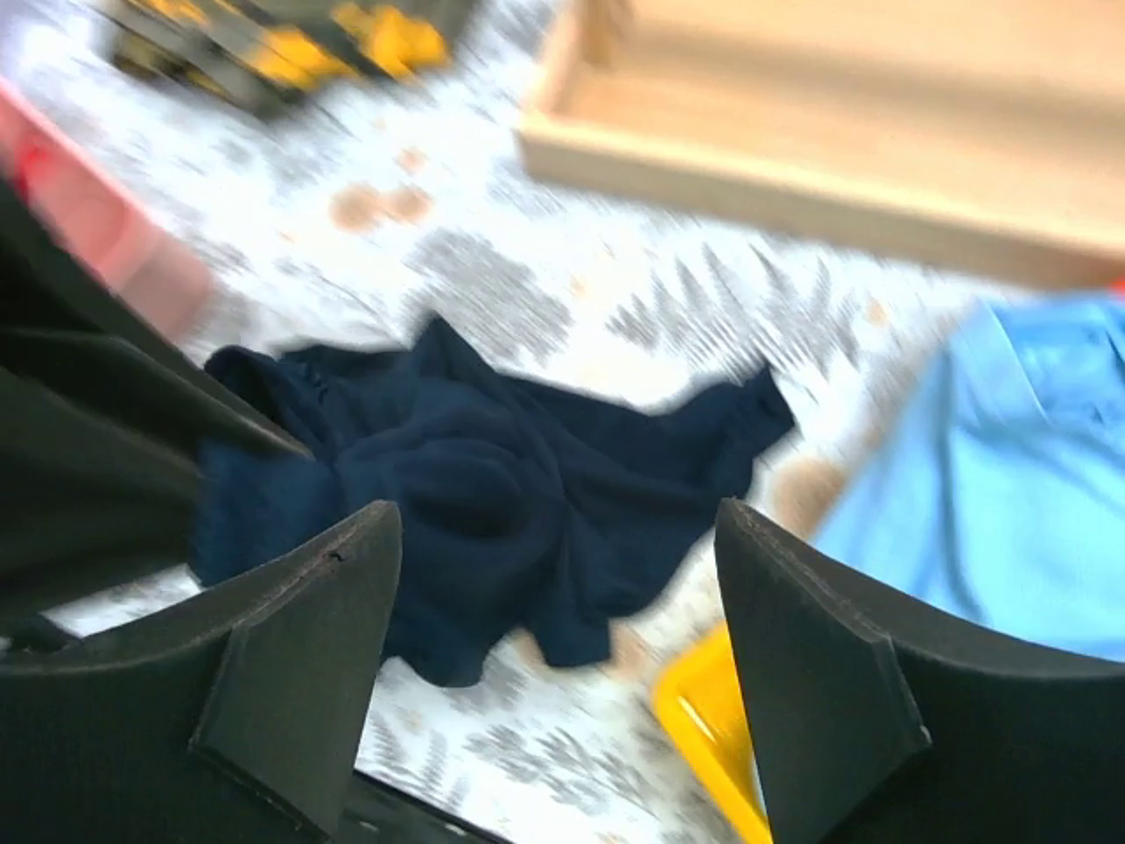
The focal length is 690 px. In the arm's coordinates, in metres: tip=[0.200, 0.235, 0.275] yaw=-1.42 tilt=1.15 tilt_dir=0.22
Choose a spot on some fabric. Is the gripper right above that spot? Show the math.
Fabric: at (987, 510)
Spot straight below the gripper: (636, 583)
Error right in the picture ≈ 0.155 m
Error up in the picture ≈ 0.024 m
Picture right, in the arm's axes = (cos(yaw), sin(yaw)) = (cos(-1.42), sin(-1.42)) = (0.150, -0.989)
Picture up, in the arm's axes = (-sin(yaw), cos(yaw)) = (0.989, 0.150)
Move = error right × picture right + error up × picture up = 0.155 × (0.150, -0.989) + 0.024 × (0.989, 0.150) = (0.047, -0.150) m
New position = tip + move = (0.200, 0.235) + (0.047, -0.150) = (0.247, 0.085) m
Length of the move = √(0.047² + (-0.150)²) = 0.157 m
Lined up (within 0.02 m)? 0.157 ≥ 0.02, so no
